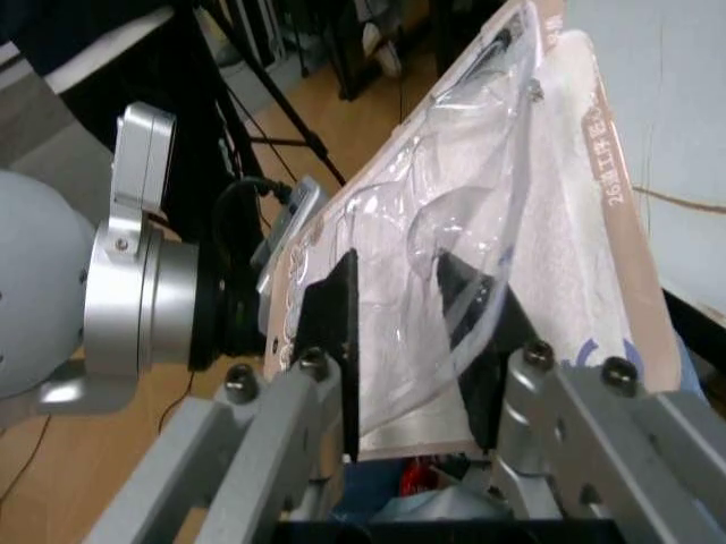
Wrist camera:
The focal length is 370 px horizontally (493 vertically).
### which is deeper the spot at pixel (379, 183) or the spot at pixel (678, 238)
the spot at pixel (678, 238)

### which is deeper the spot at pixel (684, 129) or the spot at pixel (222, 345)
the spot at pixel (684, 129)

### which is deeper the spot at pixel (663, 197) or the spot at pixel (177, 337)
the spot at pixel (663, 197)

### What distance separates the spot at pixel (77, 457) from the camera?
132.6 cm

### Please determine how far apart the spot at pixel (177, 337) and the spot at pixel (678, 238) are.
32.9 cm

